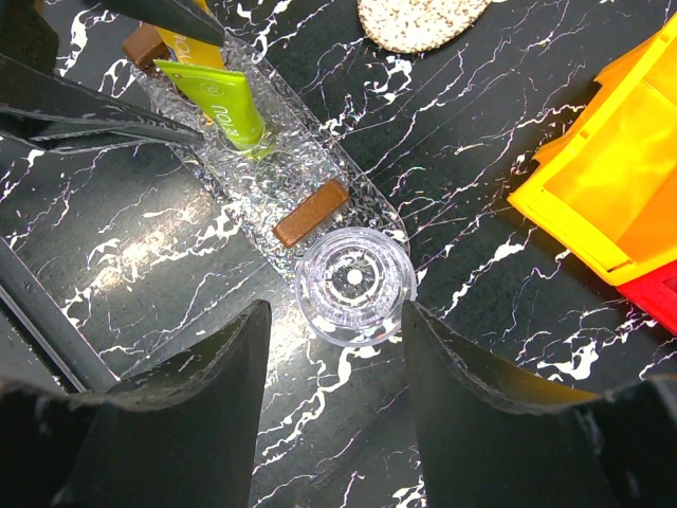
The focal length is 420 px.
Query: Depth reading at pixel (x=453, y=342)? Roughly is fine.
Result: 103mm
Query: Out of pixel (x=91, y=203) and pixel (x=26, y=52), which one is the farther away?
Result: Pixel (x=91, y=203)
Query: If I'm looking through this camera, how far away is pixel (x=8, y=277)? Roughly is fine.
Result: 383mm
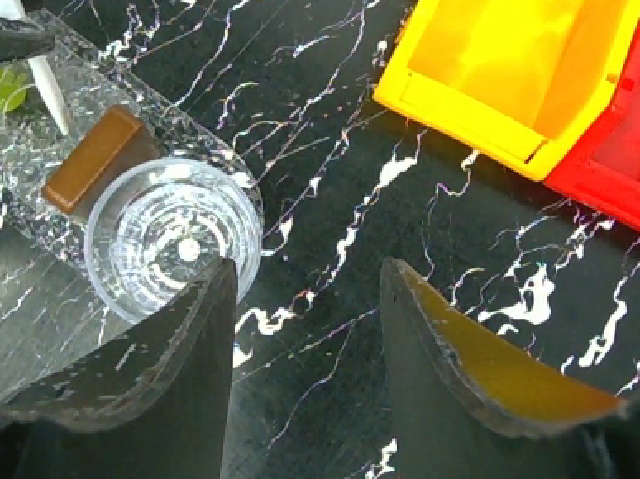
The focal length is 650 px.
Query: Depth reading at pixel (x=364, y=45)? Roughly is fine.
Result: 427mm
Query: If I'm looking through this camera, how far away is pixel (x=171, y=58)? Roughly is fine.
Result: 410mm
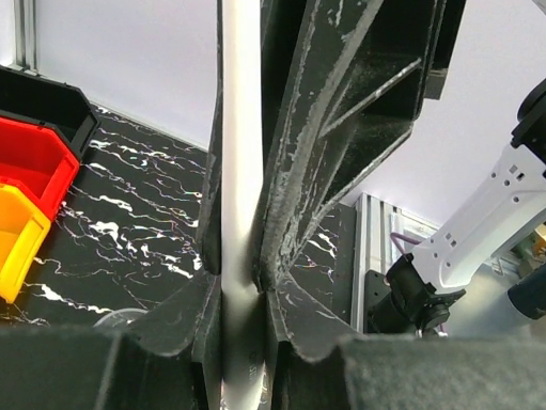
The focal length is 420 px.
Query: Depth reading at pixel (x=103, y=109)? Roughly is fine.
Result: 760mm
Query: If I'm looking through this camera, how far away is pixel (x=360, y=282)? Roughly is fine.
Result: 683mm
